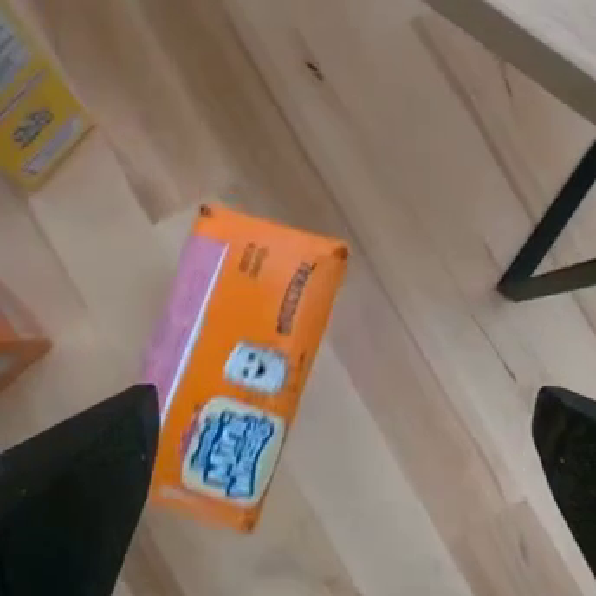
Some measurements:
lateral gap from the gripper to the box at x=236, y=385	Left: 2.6 centimeters
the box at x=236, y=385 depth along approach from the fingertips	3.4 centimeters
